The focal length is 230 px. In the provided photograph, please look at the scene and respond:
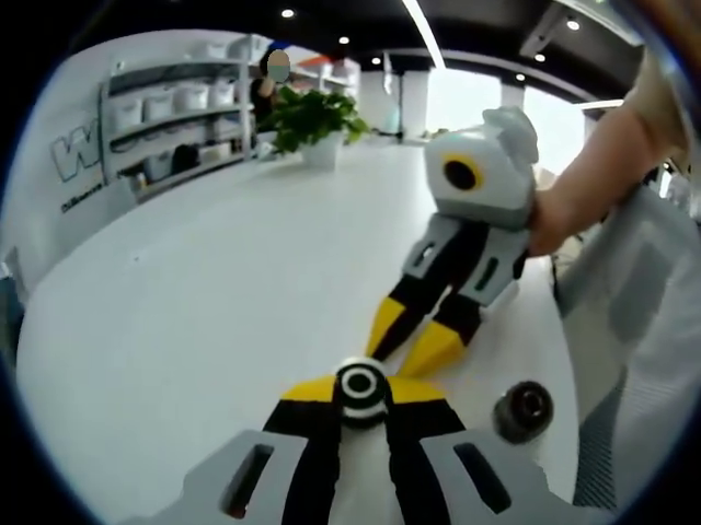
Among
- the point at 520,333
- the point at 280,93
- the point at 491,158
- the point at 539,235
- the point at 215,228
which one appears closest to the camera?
the point at 491,158

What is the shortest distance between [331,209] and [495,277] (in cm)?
31.9

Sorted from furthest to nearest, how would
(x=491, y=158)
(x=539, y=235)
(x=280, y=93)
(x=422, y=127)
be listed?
(x=422, y=127) → (x=280, y=93) → (x=539, y=235) → (x=491, y=158)

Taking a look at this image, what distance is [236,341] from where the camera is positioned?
16.2 centimetres

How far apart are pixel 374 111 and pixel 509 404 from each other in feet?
16.887

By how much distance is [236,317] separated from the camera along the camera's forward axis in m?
0.184

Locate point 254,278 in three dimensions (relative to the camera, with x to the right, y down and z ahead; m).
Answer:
(-0.110, 0.010, 0.231)

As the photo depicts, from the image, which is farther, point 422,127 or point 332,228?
point 422,127

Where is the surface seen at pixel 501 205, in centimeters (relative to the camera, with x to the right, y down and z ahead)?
(8.9, -4.0, 12.2)

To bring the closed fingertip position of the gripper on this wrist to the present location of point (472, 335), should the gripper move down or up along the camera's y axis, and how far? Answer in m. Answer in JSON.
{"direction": "up", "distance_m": 0.019}

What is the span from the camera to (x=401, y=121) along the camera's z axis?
175.1cm

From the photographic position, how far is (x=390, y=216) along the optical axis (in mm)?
370

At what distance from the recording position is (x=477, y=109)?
3516 mm

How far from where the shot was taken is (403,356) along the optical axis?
15.8 cm

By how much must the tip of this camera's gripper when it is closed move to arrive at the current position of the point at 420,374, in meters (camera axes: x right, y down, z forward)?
(0.033, 0.004, 0.009)

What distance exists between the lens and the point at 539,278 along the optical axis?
0.233m

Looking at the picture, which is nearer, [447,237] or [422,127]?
[447,237]

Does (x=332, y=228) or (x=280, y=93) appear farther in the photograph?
(x=280, y=93)

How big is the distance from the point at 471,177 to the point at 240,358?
0.663 ft

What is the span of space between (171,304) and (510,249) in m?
0.310

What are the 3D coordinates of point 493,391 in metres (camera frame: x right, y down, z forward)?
(0.095, 0.085, 0.127)

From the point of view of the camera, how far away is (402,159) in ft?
3.068

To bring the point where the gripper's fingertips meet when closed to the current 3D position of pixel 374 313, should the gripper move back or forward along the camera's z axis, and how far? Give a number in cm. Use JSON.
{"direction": "forward", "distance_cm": 7.9}

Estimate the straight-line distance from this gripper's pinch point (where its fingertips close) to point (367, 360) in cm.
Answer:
2.0

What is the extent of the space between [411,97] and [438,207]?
5272 mm

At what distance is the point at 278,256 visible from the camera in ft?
0.874

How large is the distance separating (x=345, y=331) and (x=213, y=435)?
0.418ft
